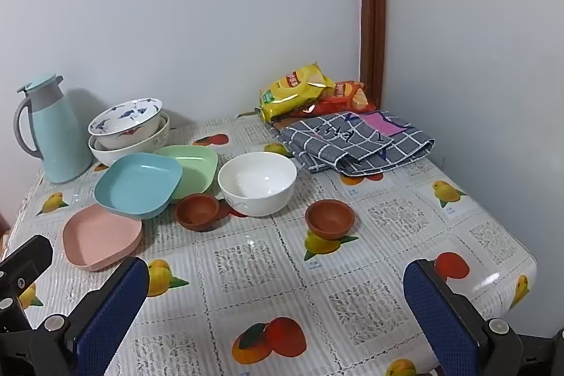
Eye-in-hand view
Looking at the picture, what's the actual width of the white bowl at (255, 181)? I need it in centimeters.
11.7 centimeters
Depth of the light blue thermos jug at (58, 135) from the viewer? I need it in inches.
20.7 inches
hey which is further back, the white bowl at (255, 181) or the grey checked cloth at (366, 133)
the grey checked cloth
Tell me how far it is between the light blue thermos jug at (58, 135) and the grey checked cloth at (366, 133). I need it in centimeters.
66.7 centimeters
